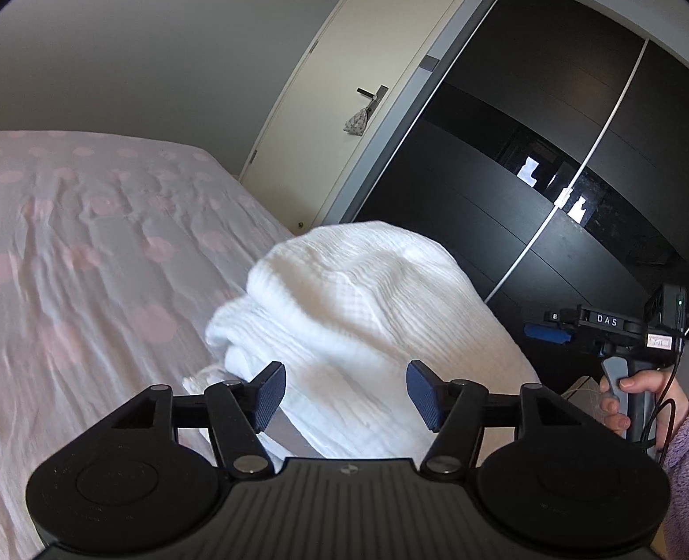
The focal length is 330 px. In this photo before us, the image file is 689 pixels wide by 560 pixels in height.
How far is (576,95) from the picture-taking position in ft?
3.552

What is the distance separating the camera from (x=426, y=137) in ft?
5.122

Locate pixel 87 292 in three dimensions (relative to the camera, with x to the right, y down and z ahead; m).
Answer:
(-0.360, 0.014, 0.354)

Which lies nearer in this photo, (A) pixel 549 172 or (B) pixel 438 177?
(A) pixel 549 172

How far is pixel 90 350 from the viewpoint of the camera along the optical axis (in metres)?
0.299

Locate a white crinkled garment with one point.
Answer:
[360, 313]

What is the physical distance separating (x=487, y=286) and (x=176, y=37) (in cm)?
206.7

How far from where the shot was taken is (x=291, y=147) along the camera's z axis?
6.449ft

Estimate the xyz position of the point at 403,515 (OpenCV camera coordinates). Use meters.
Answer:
(0.010, 0.041, 0.046)

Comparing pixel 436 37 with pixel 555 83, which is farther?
pixel 436 37

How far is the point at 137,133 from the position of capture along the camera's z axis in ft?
4.734

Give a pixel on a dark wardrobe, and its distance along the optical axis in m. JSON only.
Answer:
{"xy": [545, 150], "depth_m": 1.234}

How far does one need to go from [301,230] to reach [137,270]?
157.6 centimetres

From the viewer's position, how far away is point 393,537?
0.041 metres

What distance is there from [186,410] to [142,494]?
40mm

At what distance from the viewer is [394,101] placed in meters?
1.568

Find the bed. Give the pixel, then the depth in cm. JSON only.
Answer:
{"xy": [82, 269], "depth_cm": 37.6}

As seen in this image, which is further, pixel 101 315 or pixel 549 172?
pixel 549 172

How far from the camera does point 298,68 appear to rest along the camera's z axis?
1.866 meters

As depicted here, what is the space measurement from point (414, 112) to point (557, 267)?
106.5 centimetres
